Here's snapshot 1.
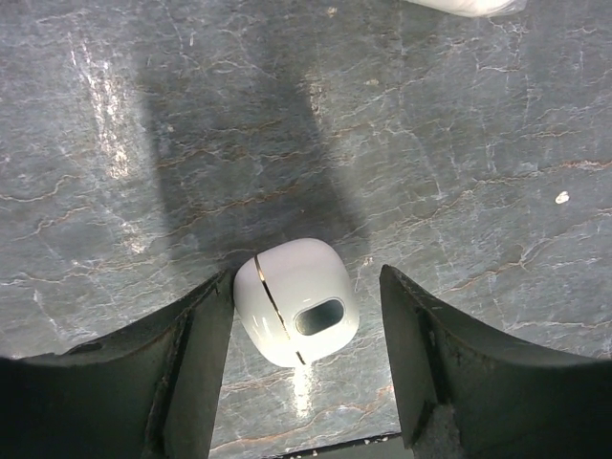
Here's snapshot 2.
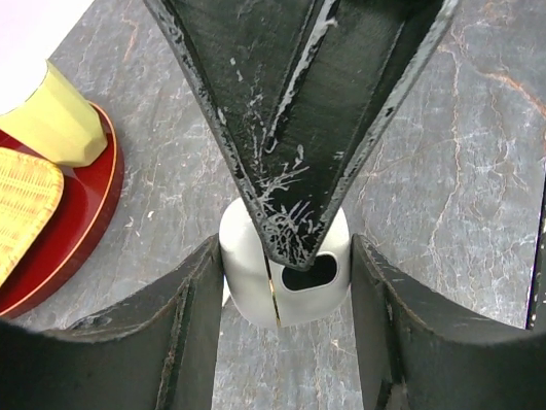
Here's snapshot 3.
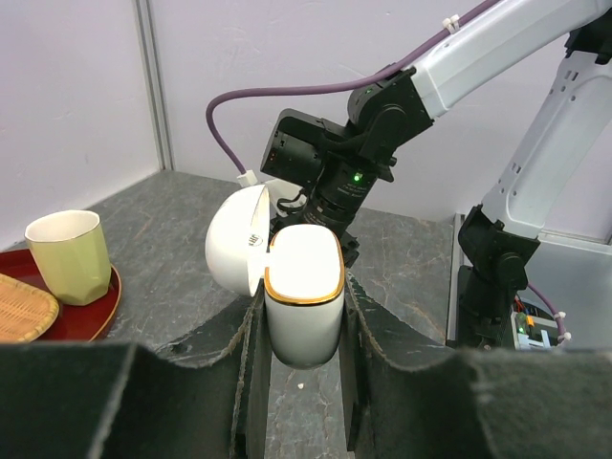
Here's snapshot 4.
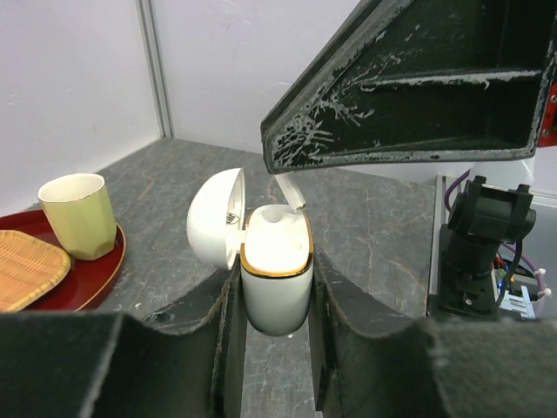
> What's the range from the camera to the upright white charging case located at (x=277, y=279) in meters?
The depth at the upright white charging case located at (x=277, y=279) is 0.096 m.
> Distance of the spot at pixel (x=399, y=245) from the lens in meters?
Relative to the camera, the spot at pixel (x=399, y=245) sits at a depth of 0.557 m.
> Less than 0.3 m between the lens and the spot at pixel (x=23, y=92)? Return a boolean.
False
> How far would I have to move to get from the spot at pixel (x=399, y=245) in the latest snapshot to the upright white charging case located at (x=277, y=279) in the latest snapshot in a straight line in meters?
The distance separating the spot at pixel (x=399, y=245) in the latest snapshot and the upright white charging case located at (x=277, y=279) in the latest snapshot is roughly 0.501 m.
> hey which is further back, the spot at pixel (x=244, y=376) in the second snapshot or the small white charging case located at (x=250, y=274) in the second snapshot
Between the spot at pixel (x=244, y=376) in the second snapshot and the small white charging case located at (x=250, y=274) in the second snapshot, the greater distance from the camera belongs to the spot at pixel (x=244, y=376) in the second snapshot.
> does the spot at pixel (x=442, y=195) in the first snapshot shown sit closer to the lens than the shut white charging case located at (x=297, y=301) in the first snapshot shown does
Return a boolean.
False
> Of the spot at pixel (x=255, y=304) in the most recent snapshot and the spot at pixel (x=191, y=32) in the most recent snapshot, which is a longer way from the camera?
Out of the spot at pixel (x=255, y=304) in the most recent snapshot and the spot at pixel (x=191, y=32) in the most recent snapshot, the one further from the camera is the spot at pixel (x=191, y=32) in the most recent snapshot.
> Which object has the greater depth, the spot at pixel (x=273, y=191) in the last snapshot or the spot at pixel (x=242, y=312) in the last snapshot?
From the camera's viewpoint, the farther of the spot at pixel (x=273, y=191) in the last snapshot and the spot at pixel (x=242, y=312) in the last snapshot is the spot at pixel (x=273, y=191) in the last snapshot.
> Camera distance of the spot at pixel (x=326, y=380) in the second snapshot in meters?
The depth at the spot at pixel (x=326, y=380) in the second snapshot is 0.298 m.
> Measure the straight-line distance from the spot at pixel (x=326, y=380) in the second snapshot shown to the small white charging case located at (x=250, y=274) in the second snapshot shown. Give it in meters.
A string stretched from the spot at pixel (x=326, y=380) in the second snapshot shown to the small white charging case located at (x=250, y=274) in the second snapshot shown would measure 0.203 m.
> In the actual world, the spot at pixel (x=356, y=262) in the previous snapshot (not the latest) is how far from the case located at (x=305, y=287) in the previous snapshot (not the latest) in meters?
Measured point to point, the spot at pixel (x=356, y=262) in the previous snapshot (not the latest) and the case located at (x=305, y=287) in the previous snapshot (not the latest) are 0.534 m apart.
